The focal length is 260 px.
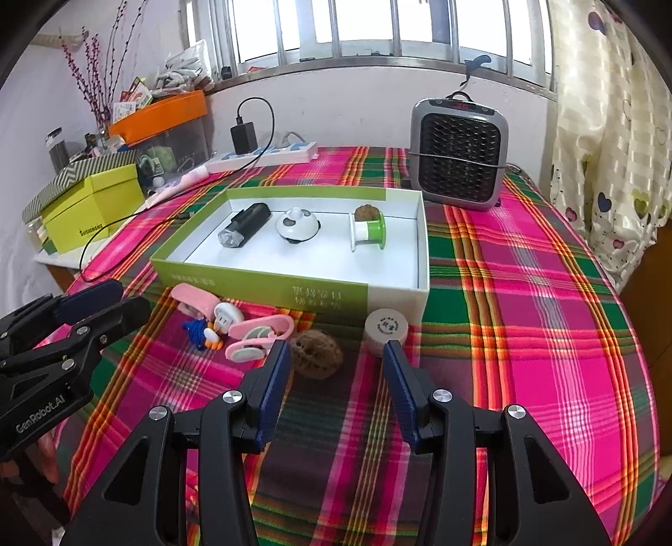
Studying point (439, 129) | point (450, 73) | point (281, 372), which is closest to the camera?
point (281, 372)

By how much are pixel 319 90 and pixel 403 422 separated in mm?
649

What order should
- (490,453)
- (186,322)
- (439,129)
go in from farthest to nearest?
1. (439,129)
2. (186,322)
3. (490,453)

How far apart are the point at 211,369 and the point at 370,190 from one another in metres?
0.22

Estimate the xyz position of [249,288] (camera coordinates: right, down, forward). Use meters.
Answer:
(-0.063, 0.005, 0.184)

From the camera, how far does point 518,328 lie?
156mm

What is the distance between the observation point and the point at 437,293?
18.9 centimetres

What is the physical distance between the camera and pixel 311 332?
5.71 inches

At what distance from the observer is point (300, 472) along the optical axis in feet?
0.35

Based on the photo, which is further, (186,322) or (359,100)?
(359,100)

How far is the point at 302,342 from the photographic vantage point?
0.14 metres

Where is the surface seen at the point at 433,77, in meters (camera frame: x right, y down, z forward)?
(0.221, -0.454, 0.410)

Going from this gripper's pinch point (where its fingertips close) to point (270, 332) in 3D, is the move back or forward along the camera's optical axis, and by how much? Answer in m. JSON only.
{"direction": "forward", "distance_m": 0.030}

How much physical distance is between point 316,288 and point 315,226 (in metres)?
0.11

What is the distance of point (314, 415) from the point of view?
13.2 centimetres

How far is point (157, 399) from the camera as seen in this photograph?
0.14 meters

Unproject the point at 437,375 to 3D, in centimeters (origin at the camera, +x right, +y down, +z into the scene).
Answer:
(6.2, 5.7, 14.2)

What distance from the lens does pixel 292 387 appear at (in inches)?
5.71

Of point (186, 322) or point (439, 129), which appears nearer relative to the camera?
point (186, 322)

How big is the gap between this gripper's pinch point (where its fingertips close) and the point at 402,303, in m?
0.06

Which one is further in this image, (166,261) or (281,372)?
(166,261)

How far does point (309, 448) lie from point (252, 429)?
6.8cm

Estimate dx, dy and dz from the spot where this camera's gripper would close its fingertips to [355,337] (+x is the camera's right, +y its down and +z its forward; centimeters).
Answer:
(1.3, 0.0, 3.9)

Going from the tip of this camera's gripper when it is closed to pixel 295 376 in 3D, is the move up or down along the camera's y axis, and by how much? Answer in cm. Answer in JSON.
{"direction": "down", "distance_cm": 2.2}

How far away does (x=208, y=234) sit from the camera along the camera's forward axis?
27.9 centimetres

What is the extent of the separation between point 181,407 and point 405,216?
0.882 ft

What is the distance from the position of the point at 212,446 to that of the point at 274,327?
11.4cm
